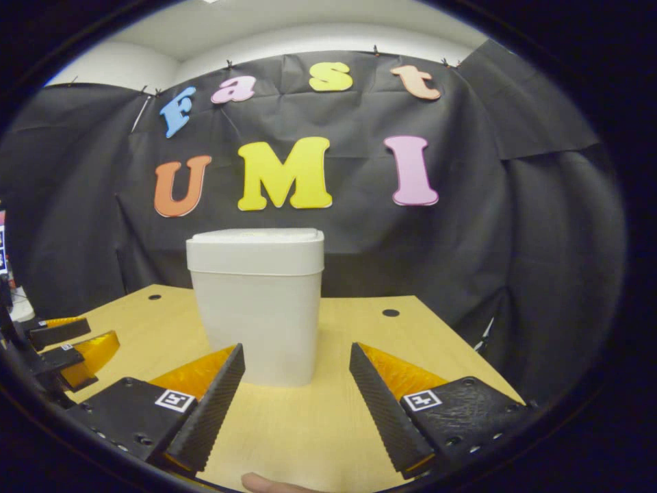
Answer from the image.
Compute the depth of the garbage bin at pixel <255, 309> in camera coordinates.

Its depth is about 0.281 m.

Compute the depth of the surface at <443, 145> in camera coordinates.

Its depth is about 0.664 m.

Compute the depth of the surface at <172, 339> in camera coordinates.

Its depth is about 0.406 m.

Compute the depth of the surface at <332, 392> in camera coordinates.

Its depth is about 0.313 m.

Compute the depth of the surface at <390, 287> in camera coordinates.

Its depth is about 0.792 m.

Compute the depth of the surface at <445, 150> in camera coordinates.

Its depth is about 0.668 m.

